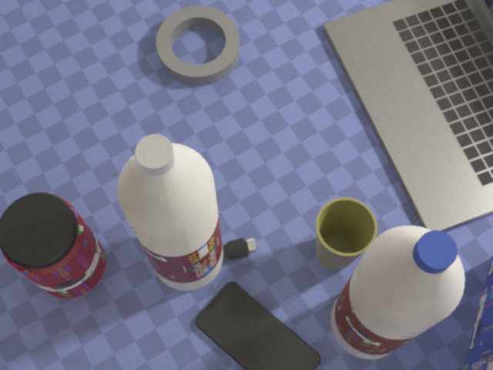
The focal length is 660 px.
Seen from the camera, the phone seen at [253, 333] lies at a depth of 30.4 inches.
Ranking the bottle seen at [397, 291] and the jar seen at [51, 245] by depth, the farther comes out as the jar.
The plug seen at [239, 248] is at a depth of 31.3 inches.
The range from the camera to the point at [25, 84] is 35.5 inches.
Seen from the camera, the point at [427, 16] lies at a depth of 36.5 inches.
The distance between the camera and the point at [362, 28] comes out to 36.2 inches.
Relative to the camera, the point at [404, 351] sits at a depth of 30.4 inches.
